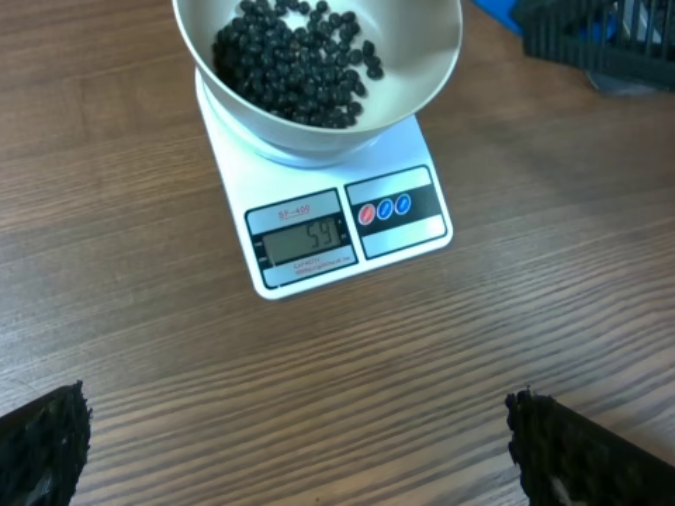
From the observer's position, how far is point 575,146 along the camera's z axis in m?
0.407

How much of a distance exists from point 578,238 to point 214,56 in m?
0.317

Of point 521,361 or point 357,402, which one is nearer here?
point 357,402

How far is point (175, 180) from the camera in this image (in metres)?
0.318

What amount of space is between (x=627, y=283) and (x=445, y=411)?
0.195 meters

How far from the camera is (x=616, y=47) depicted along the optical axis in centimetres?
18.0

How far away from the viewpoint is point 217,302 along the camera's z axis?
1.009 ft

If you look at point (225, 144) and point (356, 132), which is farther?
point (225, 144)

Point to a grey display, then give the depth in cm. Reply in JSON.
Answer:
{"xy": [304, 241], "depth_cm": 31.3}

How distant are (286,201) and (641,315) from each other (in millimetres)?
308

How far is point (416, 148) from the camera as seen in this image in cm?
34.2

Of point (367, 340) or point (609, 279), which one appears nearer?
point (367, 340)

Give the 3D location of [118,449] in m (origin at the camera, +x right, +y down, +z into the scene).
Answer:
(-0.137, 0.123, 0.276)

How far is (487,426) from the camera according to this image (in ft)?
1.104

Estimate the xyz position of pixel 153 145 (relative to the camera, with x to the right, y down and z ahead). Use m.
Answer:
(-0.132, -0.077, 0.319)

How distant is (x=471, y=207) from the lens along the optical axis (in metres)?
0.370

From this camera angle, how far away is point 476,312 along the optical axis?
35.2 centimetres

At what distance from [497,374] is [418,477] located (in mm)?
95
